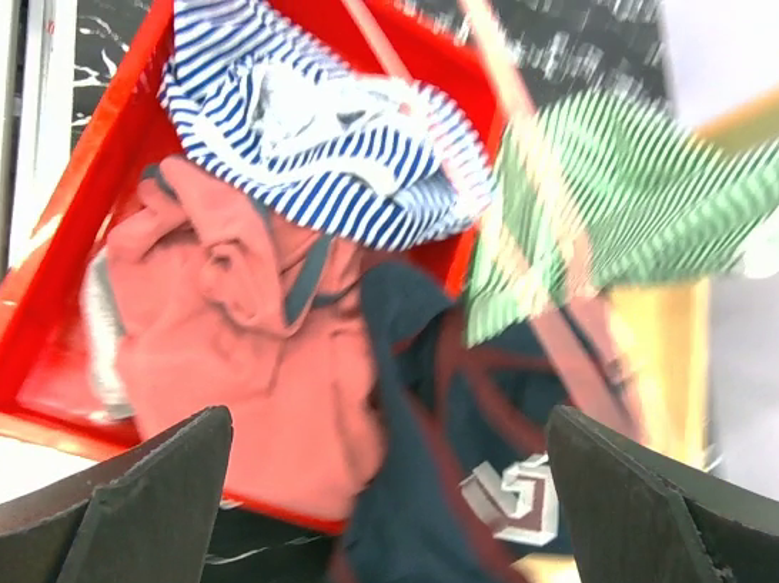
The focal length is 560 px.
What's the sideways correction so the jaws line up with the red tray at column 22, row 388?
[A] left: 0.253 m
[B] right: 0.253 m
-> A
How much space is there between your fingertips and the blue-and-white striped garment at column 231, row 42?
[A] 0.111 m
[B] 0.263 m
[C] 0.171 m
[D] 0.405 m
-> D
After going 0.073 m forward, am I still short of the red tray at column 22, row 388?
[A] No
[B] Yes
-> B
